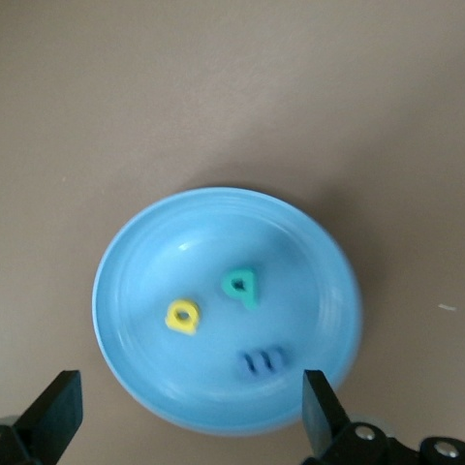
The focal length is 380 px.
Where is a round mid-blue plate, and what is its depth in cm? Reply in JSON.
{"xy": [226, 377], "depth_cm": 30.5}
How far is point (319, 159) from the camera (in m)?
0.267
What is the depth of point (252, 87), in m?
0.260
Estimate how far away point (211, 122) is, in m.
0.268
